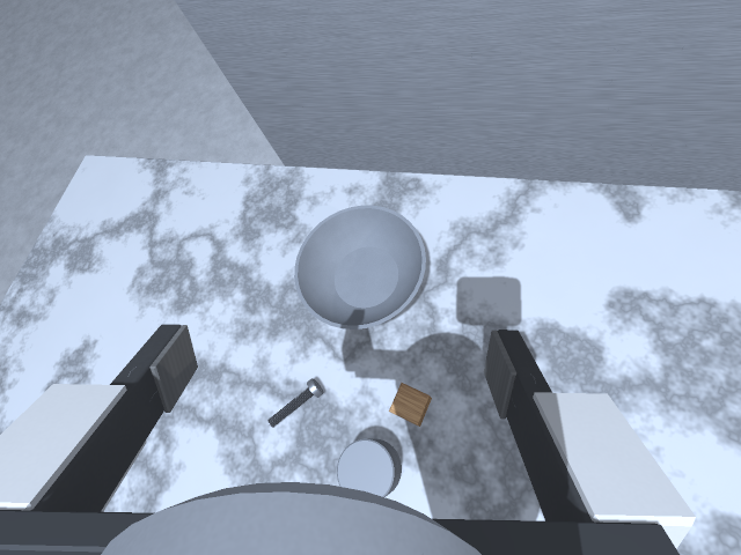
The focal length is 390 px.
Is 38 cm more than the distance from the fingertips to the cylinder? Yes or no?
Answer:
Yes.
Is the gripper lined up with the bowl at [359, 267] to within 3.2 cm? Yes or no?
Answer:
No.
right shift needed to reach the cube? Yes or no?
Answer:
Yes.
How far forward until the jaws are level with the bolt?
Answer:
12.6 cm.
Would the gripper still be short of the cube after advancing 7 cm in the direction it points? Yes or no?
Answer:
Yes.
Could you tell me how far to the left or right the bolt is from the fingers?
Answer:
Left: 5.0 cm.
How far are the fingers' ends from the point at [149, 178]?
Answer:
43.7 cm.
